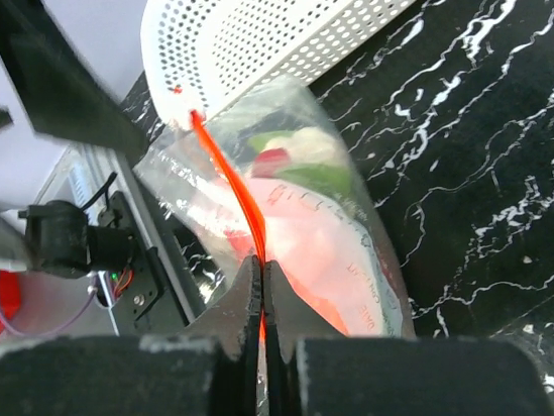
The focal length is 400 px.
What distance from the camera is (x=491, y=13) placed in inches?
13.23

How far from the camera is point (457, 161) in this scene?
0.331 metres

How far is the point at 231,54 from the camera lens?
1.676 ft

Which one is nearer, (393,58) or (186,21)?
(393,58)

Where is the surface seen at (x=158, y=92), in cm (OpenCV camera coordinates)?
(-13.8, -13.5, 45.9)

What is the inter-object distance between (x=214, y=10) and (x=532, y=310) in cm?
50.1

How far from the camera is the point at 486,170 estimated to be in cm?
31.7

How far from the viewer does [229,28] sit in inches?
20.57

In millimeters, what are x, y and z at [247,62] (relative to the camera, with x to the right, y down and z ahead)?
(-37, -181, 491)

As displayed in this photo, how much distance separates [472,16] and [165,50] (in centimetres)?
35.0

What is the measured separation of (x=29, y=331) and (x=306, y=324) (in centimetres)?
81.6

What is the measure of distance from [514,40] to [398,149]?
12.2cm

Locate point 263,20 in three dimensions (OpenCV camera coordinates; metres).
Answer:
(-0.016, -0.231, 0.488)

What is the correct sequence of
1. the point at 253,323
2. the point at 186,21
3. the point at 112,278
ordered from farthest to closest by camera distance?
the point at 112,278, the point at 186,21, the point at 253,323

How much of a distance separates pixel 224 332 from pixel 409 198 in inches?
11.80

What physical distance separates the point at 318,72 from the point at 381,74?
0.208 feet

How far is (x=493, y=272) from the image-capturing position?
301 mm

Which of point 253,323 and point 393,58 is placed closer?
point 253,323

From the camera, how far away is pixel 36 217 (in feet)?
1.487

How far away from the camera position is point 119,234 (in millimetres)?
540

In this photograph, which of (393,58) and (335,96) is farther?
(335,96)

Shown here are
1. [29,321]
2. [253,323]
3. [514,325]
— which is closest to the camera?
[253,323]

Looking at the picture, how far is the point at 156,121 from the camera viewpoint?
59.3cm
